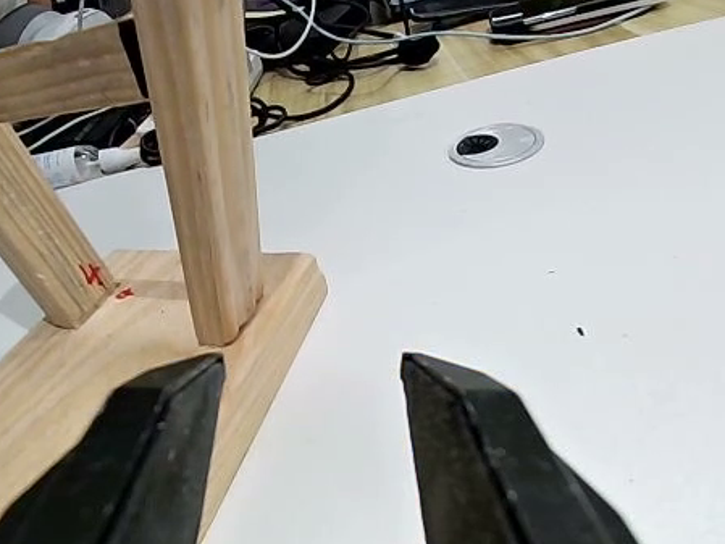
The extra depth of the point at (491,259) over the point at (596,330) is 49 mm.
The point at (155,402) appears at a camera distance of 68 mm.
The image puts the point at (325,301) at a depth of 261 mm.
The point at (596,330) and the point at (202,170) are 167 mm apart.
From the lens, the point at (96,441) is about 59 mm away.
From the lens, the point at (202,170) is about 169 mm away.
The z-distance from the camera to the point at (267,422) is 202 mm.
